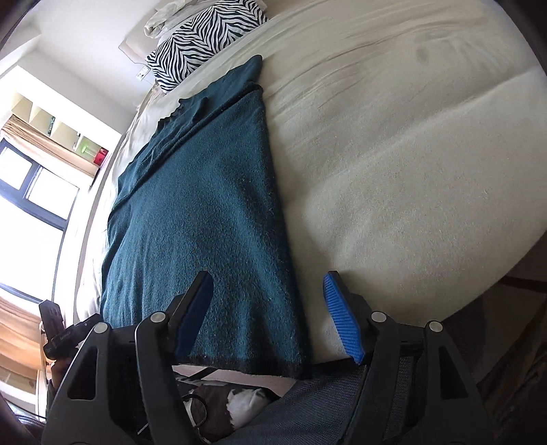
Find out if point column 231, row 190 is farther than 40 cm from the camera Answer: No
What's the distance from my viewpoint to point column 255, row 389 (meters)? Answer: About 0.192 m from the camera.
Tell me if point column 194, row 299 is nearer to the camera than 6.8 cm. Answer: No
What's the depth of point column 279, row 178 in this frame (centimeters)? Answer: It's roughly 18.8 cm from the lens.
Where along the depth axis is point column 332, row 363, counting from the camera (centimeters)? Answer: Roughly 10.8 cm.
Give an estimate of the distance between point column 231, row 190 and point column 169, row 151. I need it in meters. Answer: Straight line: 0.236 m.
